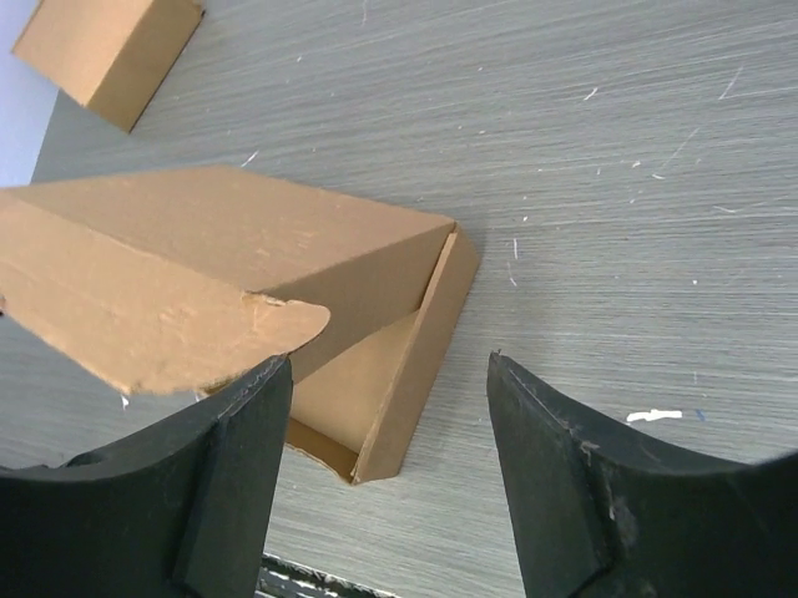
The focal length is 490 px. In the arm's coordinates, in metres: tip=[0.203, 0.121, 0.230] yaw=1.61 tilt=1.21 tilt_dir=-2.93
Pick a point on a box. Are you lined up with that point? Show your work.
Box: at (167, 279)
Going straight down, the gripper lands at: (521, 414)
Gap right in the image ≈ -0.098 m
Gap up in the image ≈ 0.043 m
Image right, in the arm's axes = (cos(yaw), sin(yaw)) = (cos(1.61), sin(1.61)) = (-0.039, 0.999)
Image up, in the arm's axes = (-sin(yaw), cos(yaw)) = (-0.999, -0.039)
Move = gap right * image right + gap up * image up = -0.098 * (-0.039, 0.999) + 0.043 * (-0.999, -0.039) = (-0.039, -0.100) m
Goal = tip + move = (0.203, 0.121) + (-0.039, -0.100) = (0.164, 0.021) m
Distance to move = sqrt((-0.039)^2 + (-0.100)^2) = 0.107 m
Lined up (within 0.02 m)? 0.107 >= 0.02, so no
